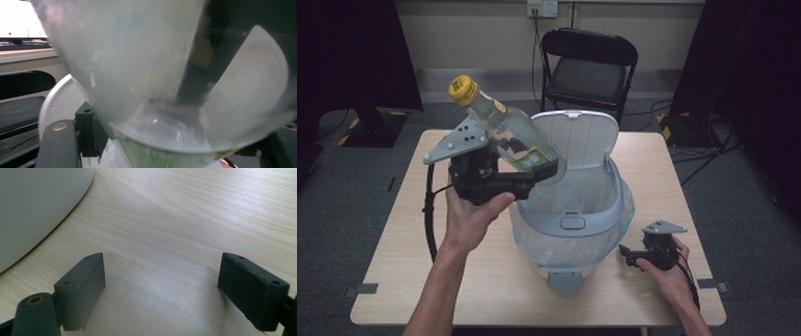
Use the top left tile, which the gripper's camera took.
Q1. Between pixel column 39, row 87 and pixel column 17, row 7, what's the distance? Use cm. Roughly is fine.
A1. 98 cm

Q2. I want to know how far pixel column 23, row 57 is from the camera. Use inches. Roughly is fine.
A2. 51 in

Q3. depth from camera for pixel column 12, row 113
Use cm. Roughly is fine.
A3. 100 cm

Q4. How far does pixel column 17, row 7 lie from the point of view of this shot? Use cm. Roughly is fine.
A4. 137 cm

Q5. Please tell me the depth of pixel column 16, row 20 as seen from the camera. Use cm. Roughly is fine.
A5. 139 cm

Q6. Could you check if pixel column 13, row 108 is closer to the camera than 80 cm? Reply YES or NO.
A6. NO

